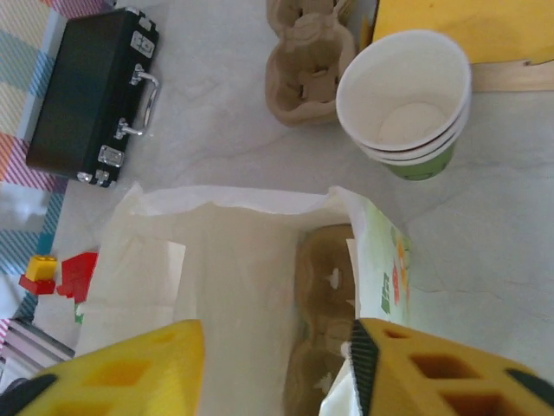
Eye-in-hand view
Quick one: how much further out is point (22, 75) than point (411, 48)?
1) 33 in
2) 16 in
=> 2
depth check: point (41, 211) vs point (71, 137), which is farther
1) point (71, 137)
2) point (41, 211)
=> 2
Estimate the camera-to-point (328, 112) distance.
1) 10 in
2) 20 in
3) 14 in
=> 3
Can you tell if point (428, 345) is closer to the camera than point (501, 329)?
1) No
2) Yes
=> 2
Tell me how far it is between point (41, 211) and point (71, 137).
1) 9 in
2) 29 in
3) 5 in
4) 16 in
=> 1
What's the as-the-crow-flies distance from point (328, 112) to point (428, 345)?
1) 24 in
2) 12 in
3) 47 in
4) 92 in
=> 2
